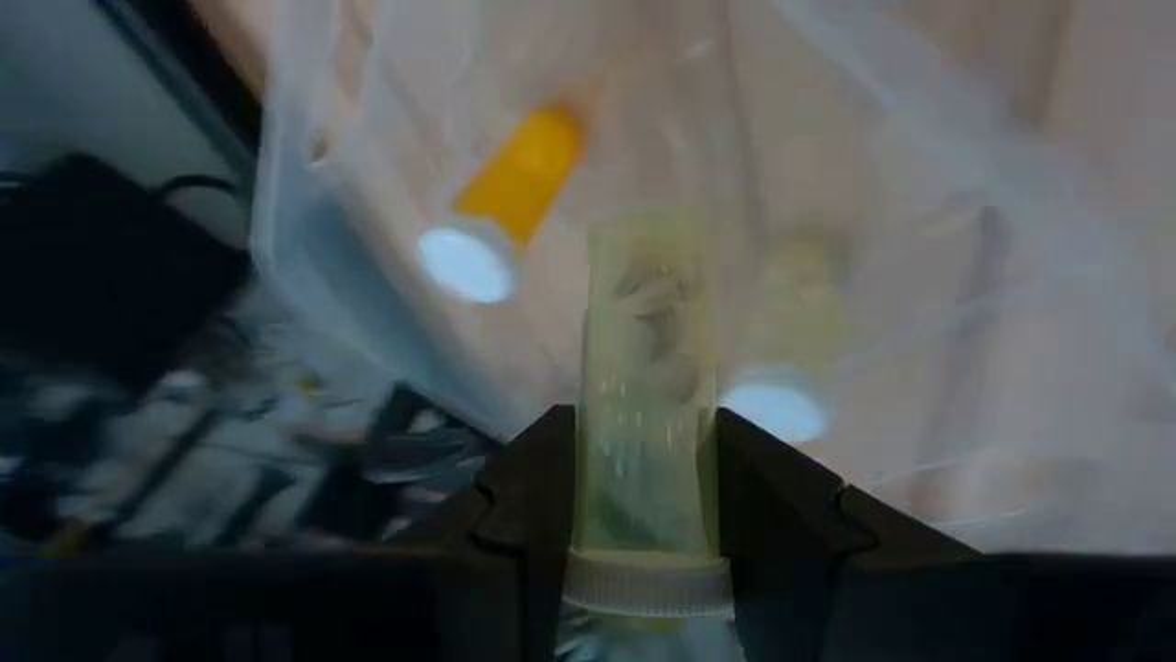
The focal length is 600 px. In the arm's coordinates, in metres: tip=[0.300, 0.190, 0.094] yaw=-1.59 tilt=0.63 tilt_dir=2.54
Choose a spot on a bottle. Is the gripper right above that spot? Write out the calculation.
Bottle: pixel (644, 433)
Going straight down, the gripper lands at: (647, 440)
Offset right in the image: about 0.002 m
Offset up in the image: about 0.013 m
Image right, in the arm's axes = (cos(yaw), sin(yaw)) = (cos(-1.59), sin(-1.59)) = (-0.019, -1.000)
Image up, in the arm's axes = (-sin(yaw), cos(yaw)) = (1.000, -0.019)
Move = offset right * image right + offset up * image up = 0.002 * (-0.019, -1.000) + 0.013 * (1.000, -0.019) = (0.013, -0.002) m
Target = tip + move = (0.300, 0.190) + (0.013, -0.002) = (0.313, 0.188) m
Distance to move = sqrt(0.013^2 + (-0.002)^2) = 0.013 m
Lined up (within 0.02 m)? 0.013 < 0.02, so yes
